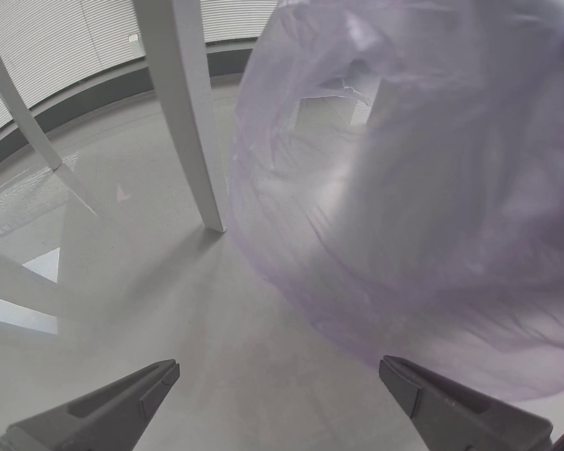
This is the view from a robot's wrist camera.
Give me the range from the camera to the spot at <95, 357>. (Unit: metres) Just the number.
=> 0.156
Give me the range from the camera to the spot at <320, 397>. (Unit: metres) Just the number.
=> 0.167
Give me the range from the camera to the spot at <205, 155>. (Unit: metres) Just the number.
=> 0.150
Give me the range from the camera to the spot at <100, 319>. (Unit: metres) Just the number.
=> 0.178
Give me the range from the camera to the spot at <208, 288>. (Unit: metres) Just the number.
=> 0.211
